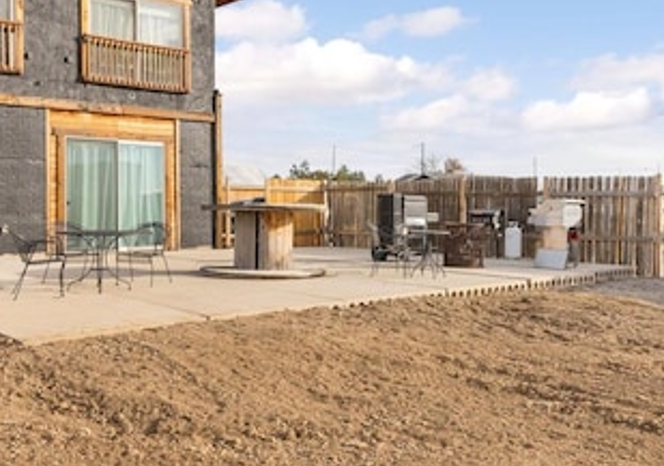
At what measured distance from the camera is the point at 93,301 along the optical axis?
23.4 feet

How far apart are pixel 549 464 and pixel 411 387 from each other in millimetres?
1403

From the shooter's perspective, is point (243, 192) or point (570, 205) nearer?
point (570, 205)

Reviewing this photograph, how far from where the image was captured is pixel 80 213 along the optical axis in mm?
13186

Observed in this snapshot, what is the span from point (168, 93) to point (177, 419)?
1144cm

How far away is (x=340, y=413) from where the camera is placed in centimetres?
431

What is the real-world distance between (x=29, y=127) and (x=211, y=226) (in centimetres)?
430

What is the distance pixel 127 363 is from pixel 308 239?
13.3 m

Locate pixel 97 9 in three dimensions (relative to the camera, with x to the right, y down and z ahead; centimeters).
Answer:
(-445, -424, 1369)

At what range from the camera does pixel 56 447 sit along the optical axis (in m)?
3.56

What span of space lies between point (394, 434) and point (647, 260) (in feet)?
36.6

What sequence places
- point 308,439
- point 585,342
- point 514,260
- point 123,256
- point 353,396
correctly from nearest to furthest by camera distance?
1. point 308,439
2. point 353,396
3. point 585,342
4. point 123,256
5. point 514,260

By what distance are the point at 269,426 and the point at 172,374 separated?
3.55ft

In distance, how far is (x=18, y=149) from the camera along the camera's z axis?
12.3m

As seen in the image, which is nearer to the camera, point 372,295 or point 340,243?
point 372,295

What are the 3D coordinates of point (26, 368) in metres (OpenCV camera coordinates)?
(-2.09, 0.93, 4.88)

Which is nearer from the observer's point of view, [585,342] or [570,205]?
[585,342]

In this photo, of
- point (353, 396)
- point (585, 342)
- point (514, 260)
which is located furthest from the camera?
point (514, 260)

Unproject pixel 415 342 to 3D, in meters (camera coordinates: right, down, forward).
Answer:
(0.68, 0.91, 6.26)

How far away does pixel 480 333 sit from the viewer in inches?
271

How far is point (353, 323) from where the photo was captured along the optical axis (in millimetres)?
6824

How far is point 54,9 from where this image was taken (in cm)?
1298

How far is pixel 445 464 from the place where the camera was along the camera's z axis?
353cm
